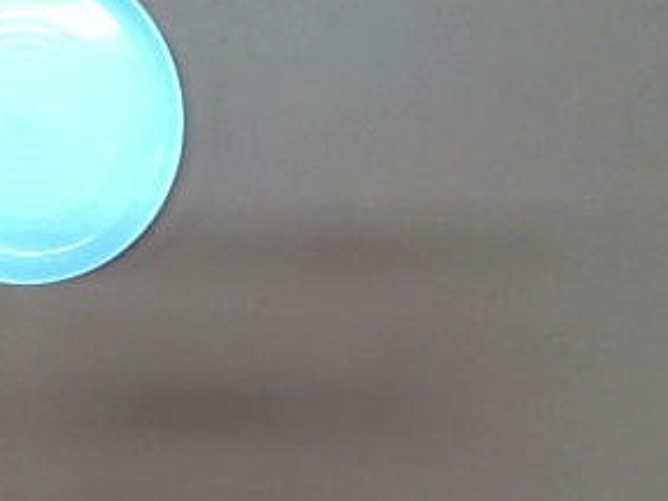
The 3D distance between pixel column 489, row 152 and pixel column 166, row 208 comes to 18.7 centimeters.
From the viewpoint of this photo, pixel column 285, row 385 is 55.3 centimeters away.
The distance from the camera to pixel column 401, row 113 is 53.1 centimeters.
A straight line from pixel column 285, row 385 to pixel column 159, row 413 would be 8.0 centimeters long.
From the lens, pixel column 159, row 413 is about 54.8 centimeters away.
Straight-line distance, pixel column 31, row 227 to pixel column 77, row 238: 2.9 centimeters.
In camera coordinates, pixel column 31, row 227 has a depth of 51.5 centimeters.
